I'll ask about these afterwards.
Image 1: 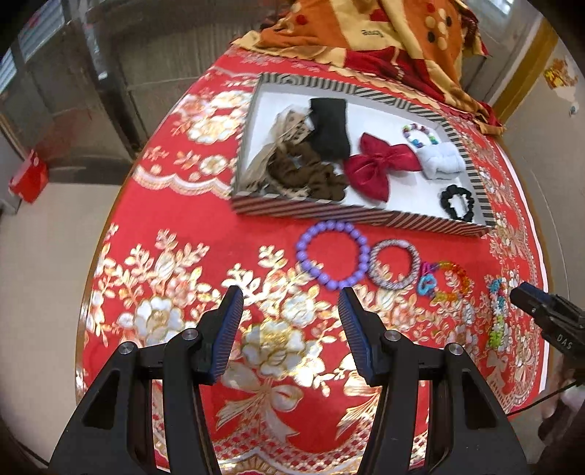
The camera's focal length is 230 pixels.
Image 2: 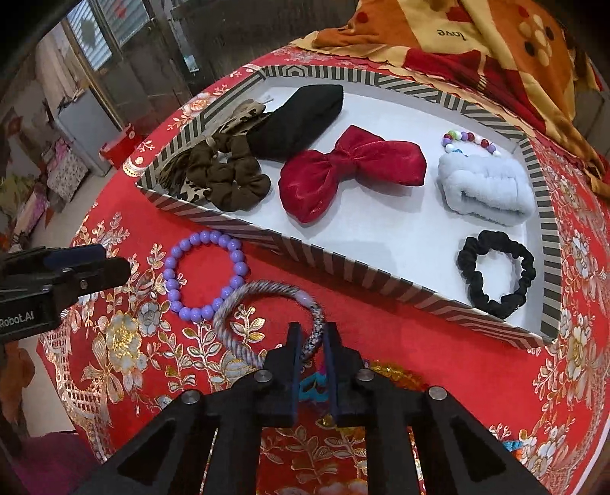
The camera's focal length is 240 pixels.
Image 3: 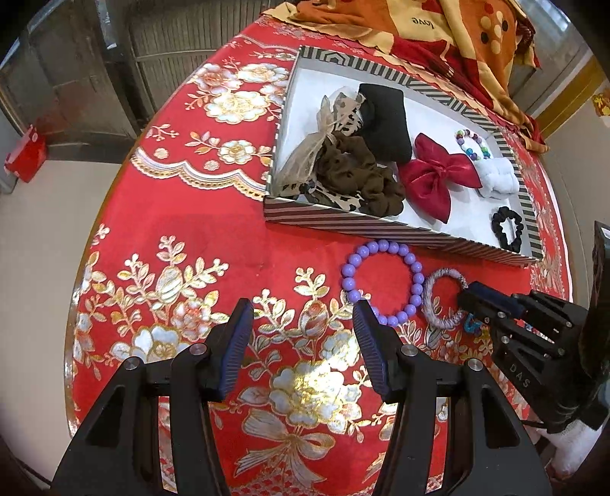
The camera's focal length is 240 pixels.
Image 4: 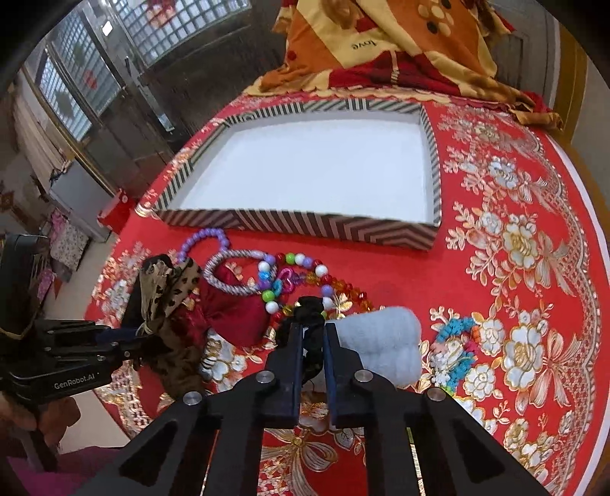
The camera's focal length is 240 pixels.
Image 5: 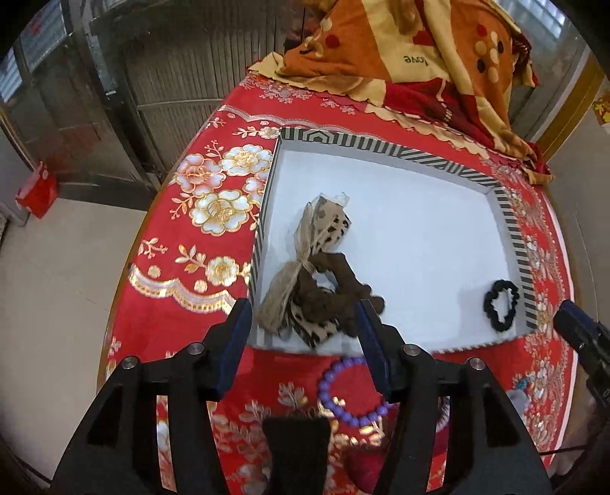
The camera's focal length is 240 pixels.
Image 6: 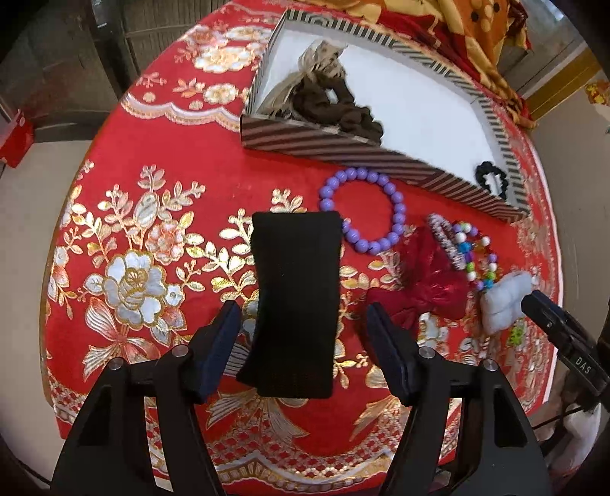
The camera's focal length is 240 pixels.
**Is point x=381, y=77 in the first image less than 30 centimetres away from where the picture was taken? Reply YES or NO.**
NO

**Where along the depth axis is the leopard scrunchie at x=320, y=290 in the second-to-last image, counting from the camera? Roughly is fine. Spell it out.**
Eighteen centimetres

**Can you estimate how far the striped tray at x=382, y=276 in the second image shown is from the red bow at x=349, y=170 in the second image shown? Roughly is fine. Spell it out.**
Nine centimetres

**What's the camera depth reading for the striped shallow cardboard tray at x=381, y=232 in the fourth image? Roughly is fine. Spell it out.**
Eighteen centimetres

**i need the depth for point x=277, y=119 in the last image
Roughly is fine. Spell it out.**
Thirteen centimetres

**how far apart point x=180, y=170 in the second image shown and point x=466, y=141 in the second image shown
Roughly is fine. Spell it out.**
Twenty-eight centimetres

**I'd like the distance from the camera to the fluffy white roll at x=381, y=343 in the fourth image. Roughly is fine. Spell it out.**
Twelve centimetres

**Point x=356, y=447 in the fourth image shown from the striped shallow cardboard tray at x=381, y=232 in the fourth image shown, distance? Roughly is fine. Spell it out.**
Sixteen centimetres

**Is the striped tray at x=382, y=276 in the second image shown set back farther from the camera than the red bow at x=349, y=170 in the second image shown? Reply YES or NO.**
NO

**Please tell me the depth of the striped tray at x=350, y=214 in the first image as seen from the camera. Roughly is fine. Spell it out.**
Twenty centimetres

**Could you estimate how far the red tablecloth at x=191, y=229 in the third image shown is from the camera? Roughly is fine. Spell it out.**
Sixteen centimetres

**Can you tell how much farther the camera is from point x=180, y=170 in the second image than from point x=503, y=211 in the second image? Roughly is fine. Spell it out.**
Four centimetres

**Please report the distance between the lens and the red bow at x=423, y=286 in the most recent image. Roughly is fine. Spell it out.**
Fifteen centimetres

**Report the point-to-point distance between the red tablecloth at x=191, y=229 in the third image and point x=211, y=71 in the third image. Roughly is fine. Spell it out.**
Twenty centimetres

